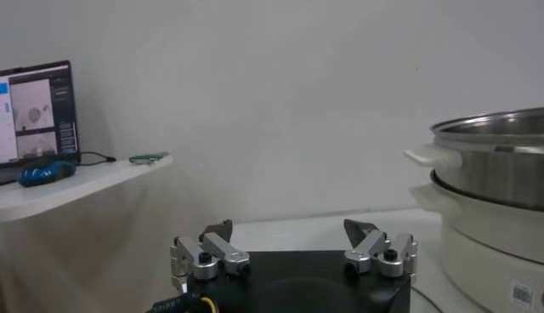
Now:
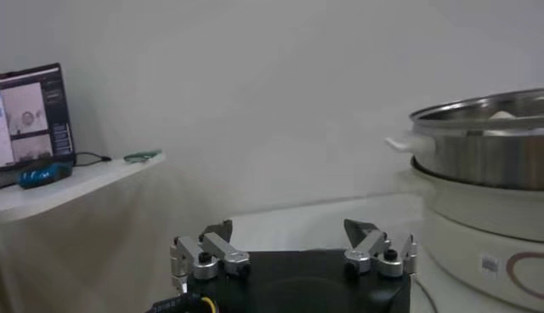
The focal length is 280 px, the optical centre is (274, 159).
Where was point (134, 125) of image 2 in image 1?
[141, 126]
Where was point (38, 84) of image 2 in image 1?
[47, 81]
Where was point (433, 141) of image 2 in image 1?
[458, 156]
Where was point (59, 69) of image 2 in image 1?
[68, 66]
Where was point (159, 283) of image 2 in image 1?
[158, 289]
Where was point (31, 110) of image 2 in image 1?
[38, 107]
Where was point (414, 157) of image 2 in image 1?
[434, 172]
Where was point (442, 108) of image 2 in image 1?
[466, 121]
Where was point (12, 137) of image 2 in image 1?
[17, 133]
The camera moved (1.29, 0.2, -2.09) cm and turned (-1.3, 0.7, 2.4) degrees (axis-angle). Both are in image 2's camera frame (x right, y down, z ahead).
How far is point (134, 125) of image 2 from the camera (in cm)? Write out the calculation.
Same point in image 1: (141, 126)
Lens distortion: small
Corrected for the turn = (141, 126) rotated by (1.3, -0.7, -2.4) degrees = (135, 125)
Parallax in x = 135 − 134 = 1 px, too small to triangulate
Depth ≈ 74.9 cm
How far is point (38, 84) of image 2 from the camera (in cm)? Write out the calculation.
Same point in image 1: (47, 81)
Lens distortion: small
Corrected for the turn = (47, 81) rotated by (1.3, -0.7, -2.4) degrees = (37, 83)
Parallax in x = 37 − 38 = -1 px, too small to triangulate
Depth ≈ 67.9 cm
